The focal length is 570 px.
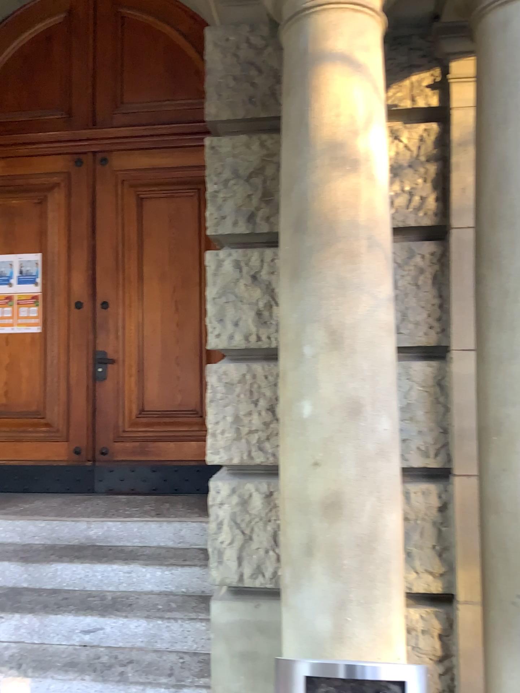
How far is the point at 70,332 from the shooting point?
4.37m

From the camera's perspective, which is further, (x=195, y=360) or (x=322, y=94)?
(x=195, y=360)

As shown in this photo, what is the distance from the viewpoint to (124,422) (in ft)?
14.0

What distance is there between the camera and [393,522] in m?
1.86

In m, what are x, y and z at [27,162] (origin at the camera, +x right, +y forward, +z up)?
(-1.81, 4.48, 1.38)

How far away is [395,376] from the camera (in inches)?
95.6

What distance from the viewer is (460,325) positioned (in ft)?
7.79

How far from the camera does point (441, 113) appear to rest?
95.9 inches

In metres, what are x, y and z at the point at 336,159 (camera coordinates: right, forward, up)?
(0.25, 1.87, 0.58)

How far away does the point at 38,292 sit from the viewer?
14.5ft

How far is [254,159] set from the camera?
258cm

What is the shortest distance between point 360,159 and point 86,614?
2.64m

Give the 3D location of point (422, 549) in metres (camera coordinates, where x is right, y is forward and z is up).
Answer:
(0.68, 2.38, -0.87)

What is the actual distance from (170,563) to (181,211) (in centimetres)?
246

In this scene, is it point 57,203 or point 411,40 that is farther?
point 57,203

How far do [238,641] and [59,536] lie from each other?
157cm

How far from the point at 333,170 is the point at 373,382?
0.70 m

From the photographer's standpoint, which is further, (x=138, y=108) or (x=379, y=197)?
(x=138, y=108)

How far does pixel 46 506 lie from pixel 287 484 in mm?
2633

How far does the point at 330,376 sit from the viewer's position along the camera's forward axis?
5.99 ft

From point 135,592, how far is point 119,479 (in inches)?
46.8

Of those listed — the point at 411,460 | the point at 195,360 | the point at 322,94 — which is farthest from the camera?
the point at 195,360

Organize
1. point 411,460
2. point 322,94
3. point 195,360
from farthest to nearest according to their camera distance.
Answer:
point 195,360 → point 411,460 → point 322,94
